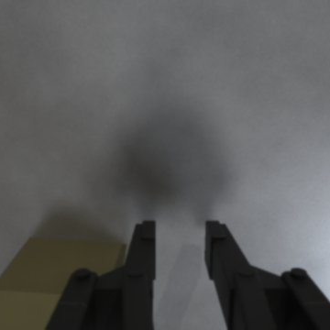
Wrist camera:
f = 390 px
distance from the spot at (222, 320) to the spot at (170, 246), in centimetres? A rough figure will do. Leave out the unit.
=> 5
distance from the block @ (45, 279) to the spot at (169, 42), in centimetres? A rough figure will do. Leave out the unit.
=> 10
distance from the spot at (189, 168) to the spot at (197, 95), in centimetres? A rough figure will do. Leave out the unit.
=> 3
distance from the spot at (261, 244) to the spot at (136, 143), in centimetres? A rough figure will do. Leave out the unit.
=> 7
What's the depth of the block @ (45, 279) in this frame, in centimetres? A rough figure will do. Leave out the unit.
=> 14
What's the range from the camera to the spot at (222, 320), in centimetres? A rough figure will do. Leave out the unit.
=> 19
